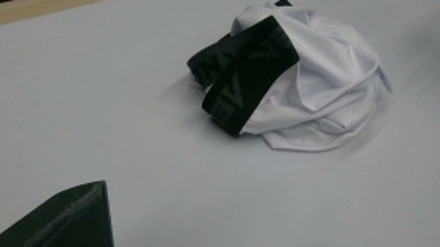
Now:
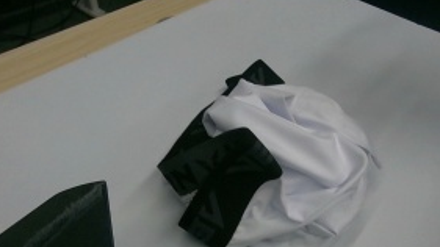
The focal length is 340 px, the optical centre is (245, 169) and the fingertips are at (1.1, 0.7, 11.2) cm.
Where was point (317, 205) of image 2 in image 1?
[329, 99]
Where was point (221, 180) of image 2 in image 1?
[244, 63]
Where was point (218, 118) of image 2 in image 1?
[245, 21]
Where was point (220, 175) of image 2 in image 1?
[242, 60]
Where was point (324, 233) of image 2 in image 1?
[335, 129]
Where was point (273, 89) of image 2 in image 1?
[296, 6]
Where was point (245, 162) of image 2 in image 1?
[267, 47]
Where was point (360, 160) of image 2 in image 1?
[371, 64]
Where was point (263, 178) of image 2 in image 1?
[282, 66]
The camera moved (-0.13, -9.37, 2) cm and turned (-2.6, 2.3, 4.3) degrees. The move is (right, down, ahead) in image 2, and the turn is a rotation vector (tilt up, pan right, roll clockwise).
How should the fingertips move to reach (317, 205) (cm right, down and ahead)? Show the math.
In image 1: (329, 99)
Lens distortion: small
With the camera's turn undone = (329, 99) rotated by (2.6, -2.3, -4.3) degrees = (309, 78)
Shift in y = 78 - 205 = -127 px
Pixels from centre = 78 - 169 = -91 px
Depth = (focal length * move down - pixels from centre * move ahead) / shift = (340 * (-9.37) - (-91) * 2) / (-127) = (-3185.8 - (-182)) / (-127) = -3003.8 / (-127) = 23.7 cm
Right of the camera = (x - centre x) * depth / focal length = (317 - 245) * 23.7 / 340 = 5.0 cm
Down from the camera = (y - centre y) * depth / focal length = (205 - 169) * 23.7 / 340 = 2.5 cm
Offset = (right, down, depth) - fingertips = (5.0, 2.5, 23.7) - (1.1, 0.7, 11.2) = (3.9, 1.8, 12.5) cm
If I closed now, would that point be between the fingertips? no
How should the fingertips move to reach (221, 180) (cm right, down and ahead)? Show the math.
In image 1: (244, 63)
Lens distortion: small
With the camera's turn undone = (244, 63) rotated by (2.6, -2.3, -4.3) degrees = (222, 47)
Shift in y = 47 - 180 = -133 px
Pixels from centre = 47 - 169 = -122 px
Depth = (focal length * move down - pixels from centre * move ahead) / shift = (340 * (-9.37) - (-122) * 2) / (-133) = (-3185.8 - (-244)) / (-133) = -2941.8 / (-133) = 22.1 cm
Right of the camera = (x - centre x) * depth / focal length = (221 - 245) * 22.1 / 340 = -1.6 cm
Down from the camera = (y - centre y) * depth / focal length = (180 - 169) * 22.1 / 340 = 0.7 cm
Offset = (right, down, depth) - fingertips = (-1.6, 0.7, 22.1) - (1.1, 0.7, 11.2) = (-2.7, 0.0, 10.9) cm
If I closed now, would that point be between the fingertips? no
